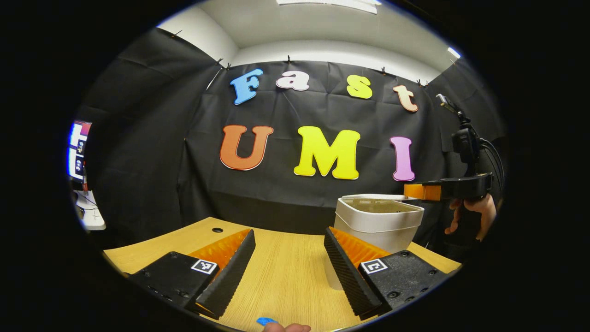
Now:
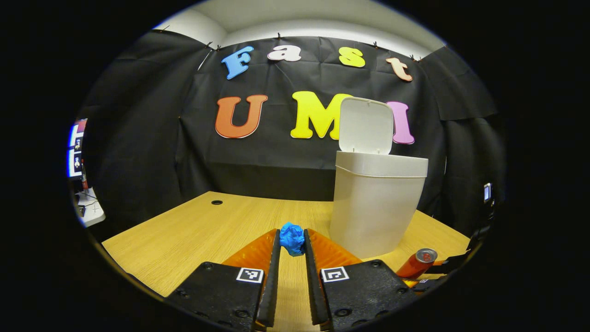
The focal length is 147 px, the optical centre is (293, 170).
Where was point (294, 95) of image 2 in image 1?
[299, 129]
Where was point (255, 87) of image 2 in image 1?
[261, 117]
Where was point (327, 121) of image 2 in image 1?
[331, 159]
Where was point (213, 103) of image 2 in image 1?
[219, 129]
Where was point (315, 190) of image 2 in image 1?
[314, 227]
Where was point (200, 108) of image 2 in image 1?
[206, 133]
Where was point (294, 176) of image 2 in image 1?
[295, 212]
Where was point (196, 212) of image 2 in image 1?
[196, 239]
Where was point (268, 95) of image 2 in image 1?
[274, 127]
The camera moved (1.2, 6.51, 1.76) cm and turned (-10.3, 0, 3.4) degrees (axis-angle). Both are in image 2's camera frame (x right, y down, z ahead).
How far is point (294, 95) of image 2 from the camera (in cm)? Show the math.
In image 1: (299, 129)
Lens distortion: too large to triangulate
Depth: about 62.8 cm
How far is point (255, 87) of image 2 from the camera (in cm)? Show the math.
In image 1: (261, 117)
Lens distortion: too large to triangulate
Depth: about 63.2 cm
